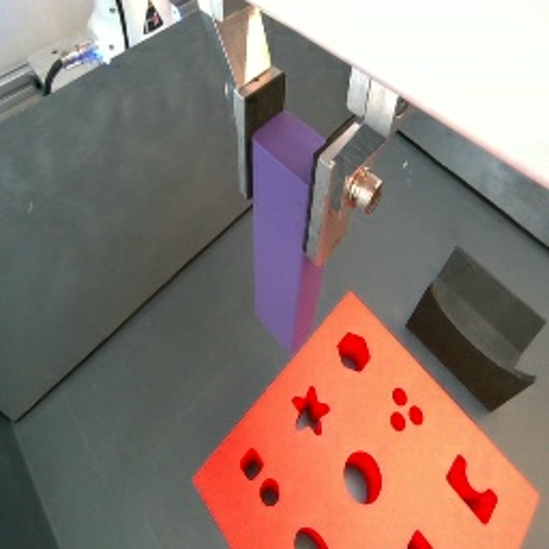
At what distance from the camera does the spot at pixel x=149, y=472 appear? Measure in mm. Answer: Maybe 350 millimeters.
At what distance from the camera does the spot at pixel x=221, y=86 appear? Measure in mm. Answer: Maybe 461 millimeters.
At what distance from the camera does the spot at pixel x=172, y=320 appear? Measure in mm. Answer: Maybe 425 millimeters.
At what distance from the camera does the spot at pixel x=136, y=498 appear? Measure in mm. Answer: Maybe 340 millimeters.
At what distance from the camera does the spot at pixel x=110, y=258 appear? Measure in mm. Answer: Maybe 402 millimeters.
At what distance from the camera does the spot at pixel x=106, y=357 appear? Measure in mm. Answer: Maybe 403 millimeters.
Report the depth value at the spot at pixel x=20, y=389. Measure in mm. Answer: The spot at pixel x=20, y=389 sits about 362 millimeters away.
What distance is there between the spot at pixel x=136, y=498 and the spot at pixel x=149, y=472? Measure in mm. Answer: Just about 21 millimeters.
